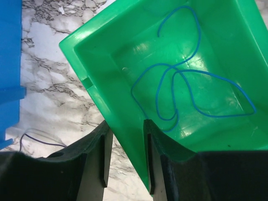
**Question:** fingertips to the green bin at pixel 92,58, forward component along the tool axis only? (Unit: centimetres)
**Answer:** 3.3 cm

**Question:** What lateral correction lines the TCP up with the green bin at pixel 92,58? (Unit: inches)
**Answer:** 1.1 in to the left

